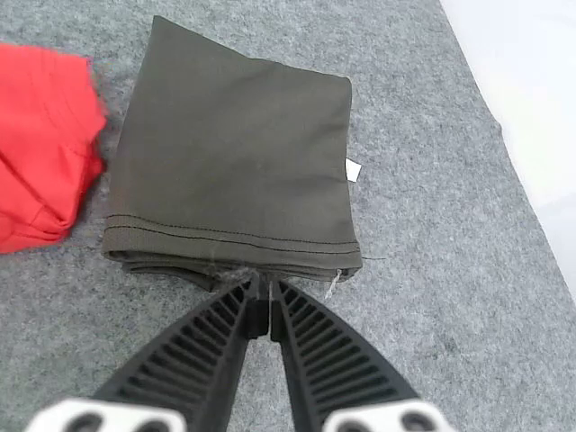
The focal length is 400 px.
d(pixel <352, 38>, pixel <188, 309>) (inches) = 11.9
pixel <560, 331> depth beyond pixel <226, 22> (inches) = 2.7
farther one between pixel <451, 218> and pixel <188, 309> = pixel <451, 218>
depth reading for pixel <421, 119> (inches) = 15.9
pixel <352, 38> distance to camera (inches) = 15.6
pixel <103, 197> depth from viewpoint (inches) = 9.1
